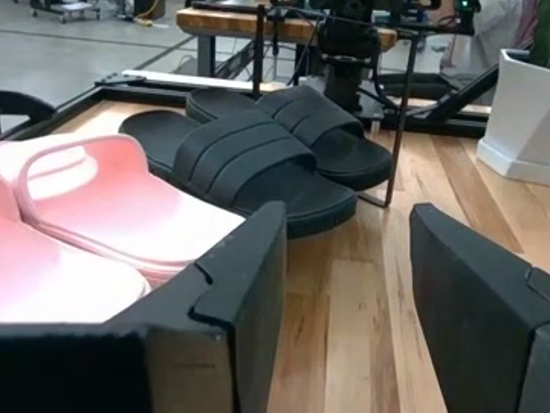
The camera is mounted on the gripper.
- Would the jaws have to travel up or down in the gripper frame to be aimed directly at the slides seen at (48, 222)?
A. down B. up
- A
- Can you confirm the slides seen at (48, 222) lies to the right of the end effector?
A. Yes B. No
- B
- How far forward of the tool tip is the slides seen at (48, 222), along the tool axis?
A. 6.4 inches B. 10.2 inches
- A
